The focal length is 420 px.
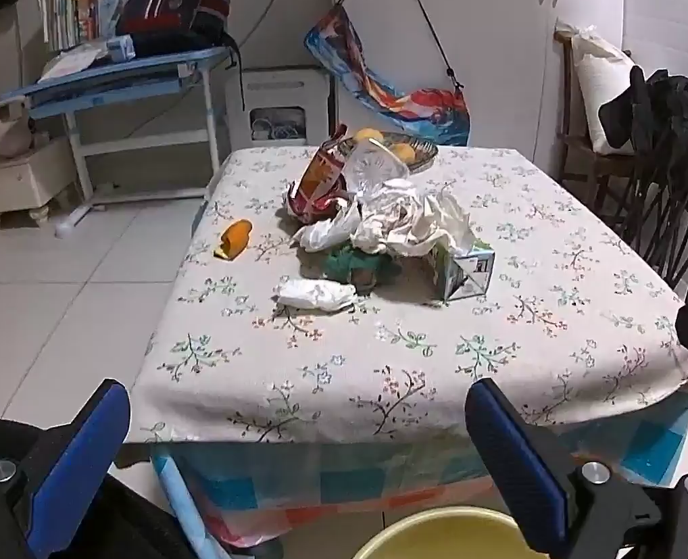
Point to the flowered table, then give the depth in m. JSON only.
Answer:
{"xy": [433, 360], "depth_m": 0.275}

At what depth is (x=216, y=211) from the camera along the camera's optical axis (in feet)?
1.507

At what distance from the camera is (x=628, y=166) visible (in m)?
1.147

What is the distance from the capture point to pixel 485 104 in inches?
53.80

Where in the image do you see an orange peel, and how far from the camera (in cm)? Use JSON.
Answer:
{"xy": [235, 238], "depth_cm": 38.4}

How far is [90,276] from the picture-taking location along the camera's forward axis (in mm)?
1079

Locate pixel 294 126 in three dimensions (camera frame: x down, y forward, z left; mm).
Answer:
(-533, 1381, 166)

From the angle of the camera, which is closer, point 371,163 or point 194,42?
point 371,163

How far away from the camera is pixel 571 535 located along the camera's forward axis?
5.5 centimetres

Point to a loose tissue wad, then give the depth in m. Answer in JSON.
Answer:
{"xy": [314, 294], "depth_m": 0.311}

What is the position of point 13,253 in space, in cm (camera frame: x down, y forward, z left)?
(-8.6, 117.3, 120.2)

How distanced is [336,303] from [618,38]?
1732 mm

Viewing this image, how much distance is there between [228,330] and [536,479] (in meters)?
0.257

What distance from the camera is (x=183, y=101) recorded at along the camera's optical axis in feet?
4.657

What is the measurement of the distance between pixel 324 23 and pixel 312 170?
104.2cm

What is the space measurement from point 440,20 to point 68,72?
3.996ft

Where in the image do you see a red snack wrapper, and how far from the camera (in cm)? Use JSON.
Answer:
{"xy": [317, 182], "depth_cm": 38.4}

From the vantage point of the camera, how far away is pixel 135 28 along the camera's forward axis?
3.081 feet

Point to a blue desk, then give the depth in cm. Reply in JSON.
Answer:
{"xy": [122, 87], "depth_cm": 103.0}

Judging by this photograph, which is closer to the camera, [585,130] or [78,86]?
[78,86]

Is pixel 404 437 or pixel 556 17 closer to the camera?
pixel 404 437

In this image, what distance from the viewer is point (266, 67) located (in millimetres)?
1367
